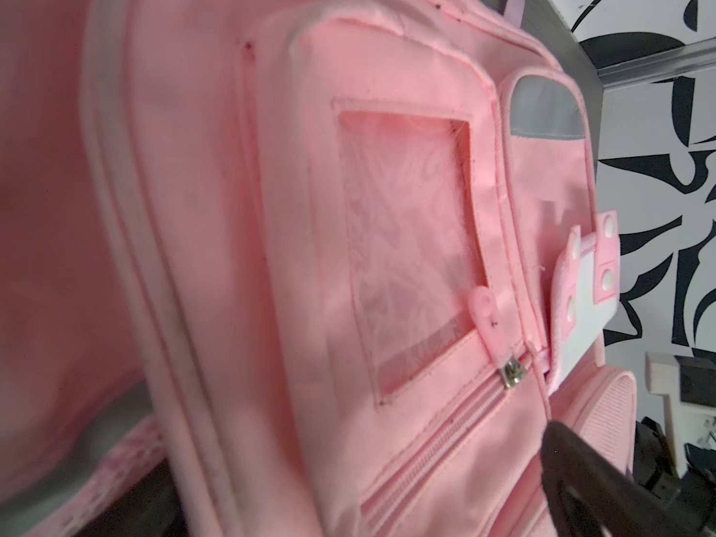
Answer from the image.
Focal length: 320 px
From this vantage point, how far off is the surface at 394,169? That's 10.5 centimeters.
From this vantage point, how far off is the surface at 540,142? That's 17.2 centimeters.
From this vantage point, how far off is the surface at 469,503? That's 11.3 centimeters.
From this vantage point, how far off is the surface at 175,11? That's 6.6 centimeters.
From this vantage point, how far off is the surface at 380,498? That's 9.3 centimeters.
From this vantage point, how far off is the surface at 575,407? That's 17.8 centimeters.
